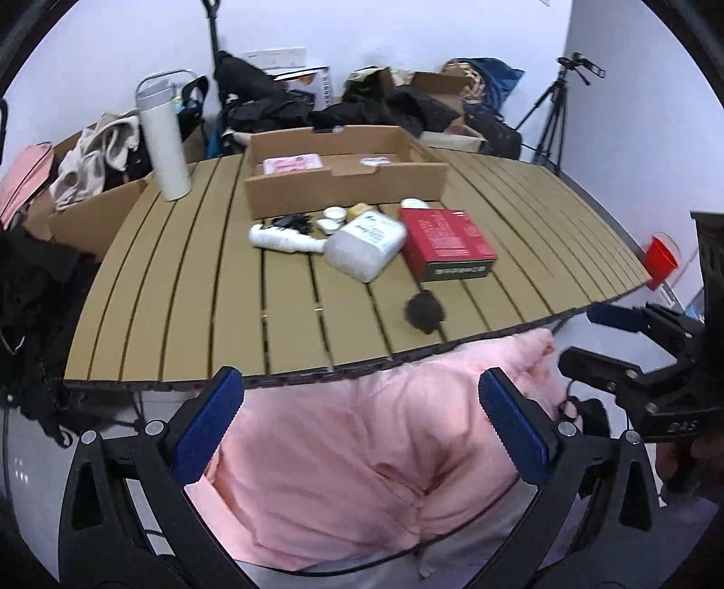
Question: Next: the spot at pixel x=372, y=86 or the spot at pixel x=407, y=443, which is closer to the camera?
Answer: the spot at pixel x=407, y=443

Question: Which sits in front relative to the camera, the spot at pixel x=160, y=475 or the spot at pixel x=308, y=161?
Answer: the spot at pixel x=160, y=475

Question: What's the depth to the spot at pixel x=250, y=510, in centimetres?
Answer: 14.3cm

